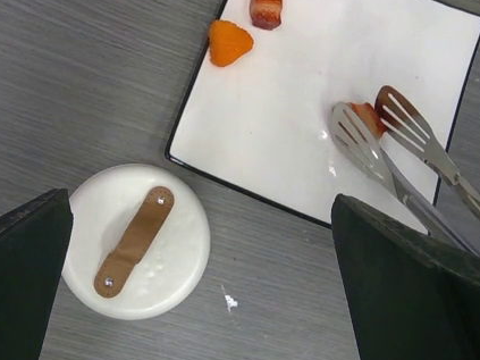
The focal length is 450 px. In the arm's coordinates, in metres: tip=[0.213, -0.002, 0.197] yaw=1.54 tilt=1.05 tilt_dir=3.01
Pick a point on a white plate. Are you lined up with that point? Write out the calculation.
White plate: at (356, 34)
Where the gripper would land if it went straight down: (161, 211)
Error right in the image ≈ 0.157 m
Error up in the image ≈ 0.147 m
Image right, in the arm's axes = (cos(yaw), sin(yaw)) = (cos(1.54), sin(1.54)) = (0.031, 1.000)
Image up, in the arm's axes = (-sin(yaw), cos(yaw)) = (-1.000, 0.031)
Move = error right × image right + error up × image up = 0.157 × (0.031, 1.000) + 0.147 × (-1.000, 0.031) = (-0.142, 0.162) m
Target = tip + move = (0.213, -0.002) + (-0.142, 0.162) = (0.071, 0.160) m
Distance to move = √((-0.142)² + 0.162²) = 0.215 m
Lined up (within 0.02 m)? 0.215 ≥ 0.02, so no
